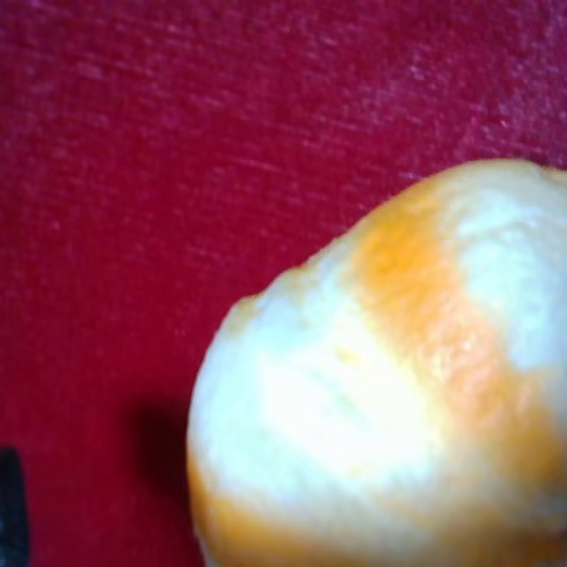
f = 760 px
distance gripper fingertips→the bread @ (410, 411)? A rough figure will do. about 3 centimeters
